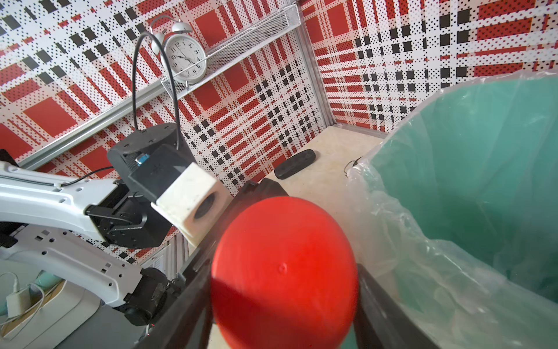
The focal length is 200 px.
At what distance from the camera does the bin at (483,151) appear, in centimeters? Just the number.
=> 25.0
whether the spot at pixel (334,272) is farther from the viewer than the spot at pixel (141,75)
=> No
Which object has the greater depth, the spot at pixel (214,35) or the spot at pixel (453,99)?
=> spot at pixel (214,35)
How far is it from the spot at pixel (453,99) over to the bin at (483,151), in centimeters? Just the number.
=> 7.9
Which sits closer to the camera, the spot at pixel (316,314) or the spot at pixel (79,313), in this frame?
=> spot at pixel (316,314)
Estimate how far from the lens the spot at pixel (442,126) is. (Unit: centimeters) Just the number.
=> 24.2
